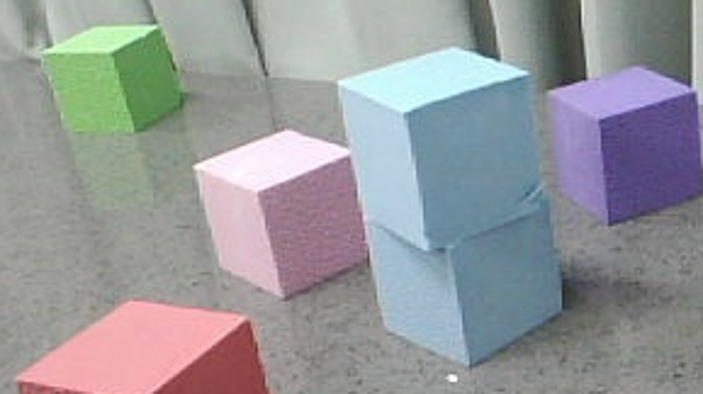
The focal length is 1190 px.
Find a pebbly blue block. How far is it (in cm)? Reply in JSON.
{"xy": [439, 125], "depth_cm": 47.3}
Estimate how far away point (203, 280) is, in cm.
63.5
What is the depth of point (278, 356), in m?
0.552
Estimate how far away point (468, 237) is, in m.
0.501
